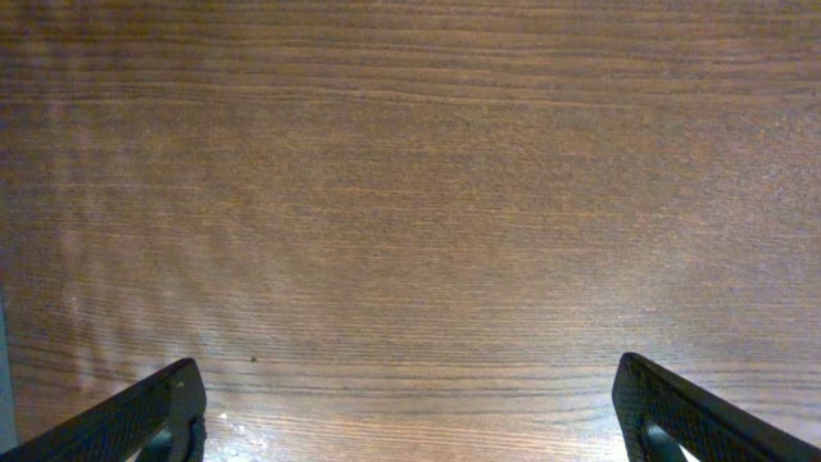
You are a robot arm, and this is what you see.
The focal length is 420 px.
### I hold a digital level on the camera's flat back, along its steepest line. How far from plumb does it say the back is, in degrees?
81

